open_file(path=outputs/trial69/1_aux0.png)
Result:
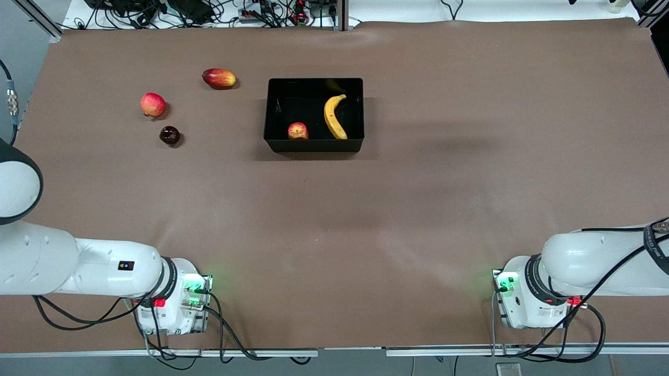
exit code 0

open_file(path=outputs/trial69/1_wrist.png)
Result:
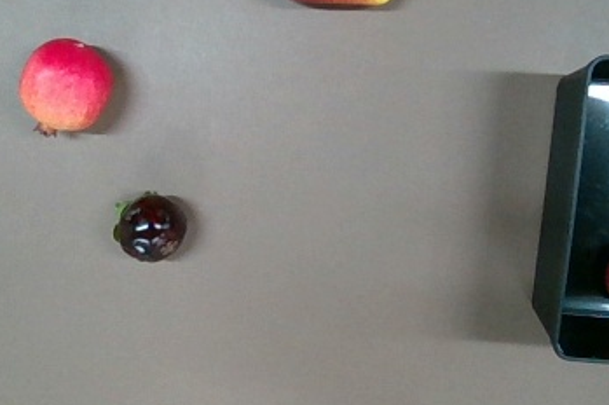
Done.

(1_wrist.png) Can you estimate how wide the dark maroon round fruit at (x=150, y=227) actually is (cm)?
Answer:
roughly 5.9 cm
